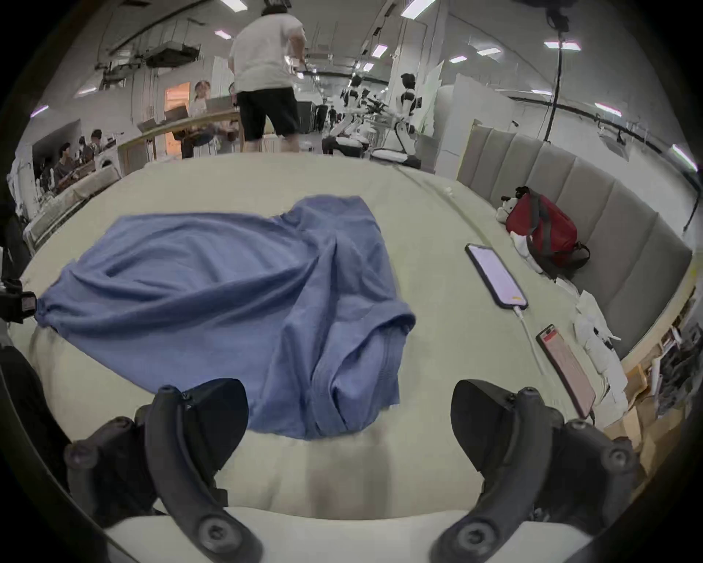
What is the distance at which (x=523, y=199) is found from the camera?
47.4cm

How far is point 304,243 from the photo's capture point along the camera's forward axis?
0.890ft

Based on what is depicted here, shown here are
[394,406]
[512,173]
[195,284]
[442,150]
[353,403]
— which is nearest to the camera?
[353,403]

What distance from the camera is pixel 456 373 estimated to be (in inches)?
7.19

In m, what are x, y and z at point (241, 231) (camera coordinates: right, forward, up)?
(-0.169, 0.285, 0.077)

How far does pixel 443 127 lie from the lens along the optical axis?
226.7 centimetres

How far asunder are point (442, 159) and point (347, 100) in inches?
70.42

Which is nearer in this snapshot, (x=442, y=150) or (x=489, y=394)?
(x=489, y=394)

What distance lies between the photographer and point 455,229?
434 mm

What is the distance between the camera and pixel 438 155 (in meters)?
2.487

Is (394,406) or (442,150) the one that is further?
(442,150)

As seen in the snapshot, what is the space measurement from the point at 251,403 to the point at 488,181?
3.456 ft

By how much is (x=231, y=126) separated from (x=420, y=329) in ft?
9.006

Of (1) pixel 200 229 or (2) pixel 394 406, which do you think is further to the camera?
(1) pixel 200 229

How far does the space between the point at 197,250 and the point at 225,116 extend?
5.830 ft

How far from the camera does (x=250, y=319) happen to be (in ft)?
0.616

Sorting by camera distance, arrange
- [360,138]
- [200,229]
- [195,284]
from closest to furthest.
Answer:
[195,284], [200,229], [360,138]

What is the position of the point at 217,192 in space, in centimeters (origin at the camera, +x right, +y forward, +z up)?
(-32.8, 41.1, 21.6)

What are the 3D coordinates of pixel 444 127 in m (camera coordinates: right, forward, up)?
(1.306, 2.235, 2.172)

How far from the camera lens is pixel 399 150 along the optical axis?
266.1cm

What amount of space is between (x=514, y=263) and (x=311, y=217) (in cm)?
44.2

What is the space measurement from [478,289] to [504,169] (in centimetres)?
71.4

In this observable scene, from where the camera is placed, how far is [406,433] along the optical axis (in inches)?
5.43
